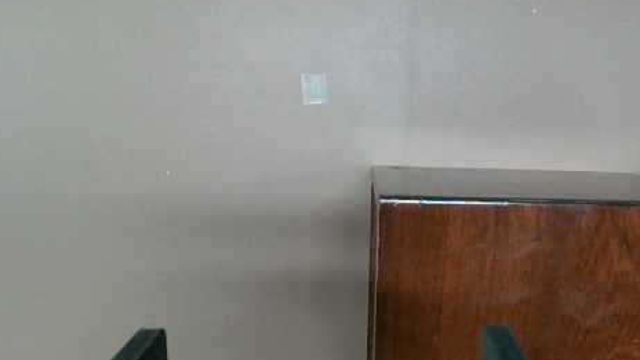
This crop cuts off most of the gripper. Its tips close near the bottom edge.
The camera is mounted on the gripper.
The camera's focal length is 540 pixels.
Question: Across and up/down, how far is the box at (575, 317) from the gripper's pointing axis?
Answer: right 14.2 cm, down 5.8 cm

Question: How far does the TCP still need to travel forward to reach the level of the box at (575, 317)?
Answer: 15.5 cm

